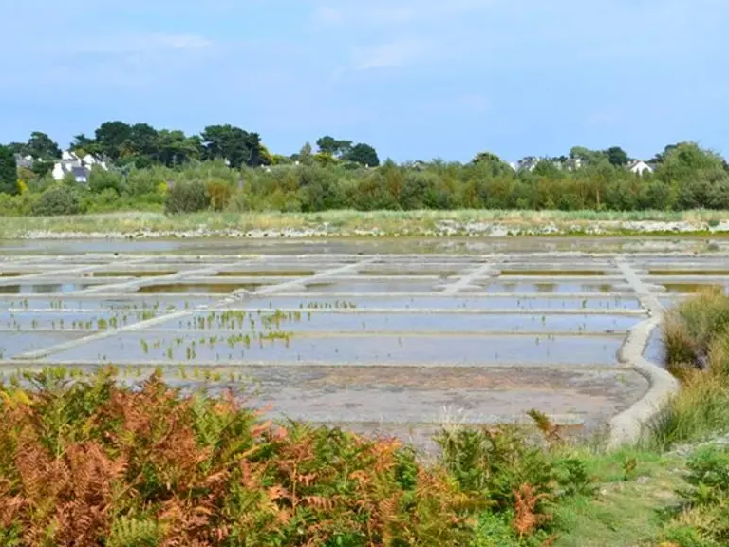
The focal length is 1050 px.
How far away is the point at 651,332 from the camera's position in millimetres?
14693

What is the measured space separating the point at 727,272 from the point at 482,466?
822 inches

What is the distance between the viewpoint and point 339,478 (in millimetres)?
5016

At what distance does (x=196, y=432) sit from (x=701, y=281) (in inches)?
767

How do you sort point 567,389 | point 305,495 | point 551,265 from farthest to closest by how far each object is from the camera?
point 551,265, point 567,389, point 305,495

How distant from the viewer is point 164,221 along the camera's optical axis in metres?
53.8

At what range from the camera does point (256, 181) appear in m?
71.9

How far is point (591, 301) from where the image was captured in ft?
62.5

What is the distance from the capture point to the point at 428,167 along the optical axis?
243 ft

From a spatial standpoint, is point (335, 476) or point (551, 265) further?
point (551, 265)

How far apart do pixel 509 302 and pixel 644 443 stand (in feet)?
37.3

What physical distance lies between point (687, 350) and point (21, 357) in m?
8.37

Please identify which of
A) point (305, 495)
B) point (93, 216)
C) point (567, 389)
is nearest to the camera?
point (305, 495)

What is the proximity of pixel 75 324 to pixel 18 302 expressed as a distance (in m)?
4.24

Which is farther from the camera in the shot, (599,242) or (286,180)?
(286,180)

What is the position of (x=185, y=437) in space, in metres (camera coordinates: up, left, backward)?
(-0.74, 0.81, -4.75)

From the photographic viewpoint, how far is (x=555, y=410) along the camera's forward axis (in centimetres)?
969

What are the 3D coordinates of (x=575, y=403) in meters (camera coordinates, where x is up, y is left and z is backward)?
(-1.25, -2.03, -10.06)

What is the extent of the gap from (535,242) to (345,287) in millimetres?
17818

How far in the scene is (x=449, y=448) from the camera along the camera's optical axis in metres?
5.92

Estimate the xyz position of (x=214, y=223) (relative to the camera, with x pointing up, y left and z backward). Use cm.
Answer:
(244, 736, -5124)

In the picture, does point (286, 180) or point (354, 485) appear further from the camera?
point (286, 180)

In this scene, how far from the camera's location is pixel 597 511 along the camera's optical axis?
18.5 ft
